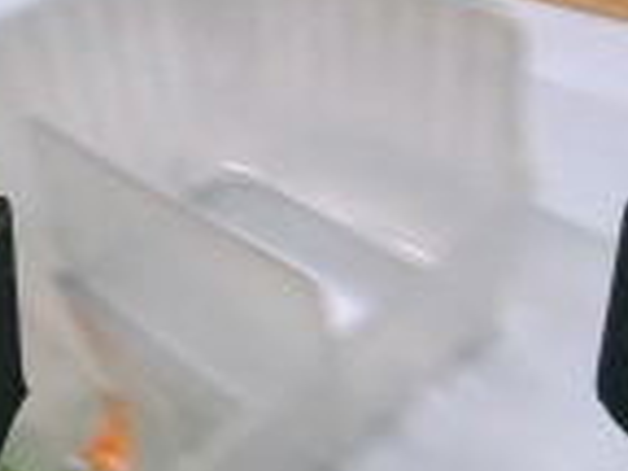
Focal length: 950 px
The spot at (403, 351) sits 25 cm from the camera.
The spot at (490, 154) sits 27 cm from the camera.
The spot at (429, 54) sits 28 cm from the camera.
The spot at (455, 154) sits 28 cm from the camera.
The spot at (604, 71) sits 41 cm from the camera.
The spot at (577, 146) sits 37 cm from the camera.
